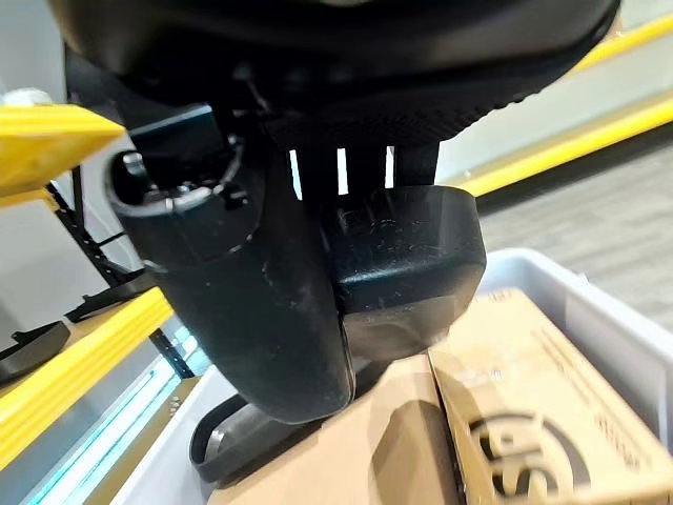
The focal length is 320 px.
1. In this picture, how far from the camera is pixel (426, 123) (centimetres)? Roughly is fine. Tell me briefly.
Pixel (426, 123) is at a depth of 6 centimetres.
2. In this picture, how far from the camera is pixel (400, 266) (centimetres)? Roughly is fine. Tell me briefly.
Pixel (400, 266) is at a depth of 7 centimetres.
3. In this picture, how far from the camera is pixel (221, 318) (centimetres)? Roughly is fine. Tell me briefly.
Pixel (221, 318) is at a depth of 6 centimetres.
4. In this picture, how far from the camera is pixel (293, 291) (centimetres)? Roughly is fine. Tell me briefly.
Pixel (293, 291) is at a depth of 6 centimetres.
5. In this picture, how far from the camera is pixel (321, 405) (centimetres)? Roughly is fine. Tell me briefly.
Pixel (321, 405) is at a depth of 8 centimetres.
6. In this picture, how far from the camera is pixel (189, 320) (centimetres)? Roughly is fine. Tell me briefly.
Pixel (189, 320) is at a depth of 6 centimetres.
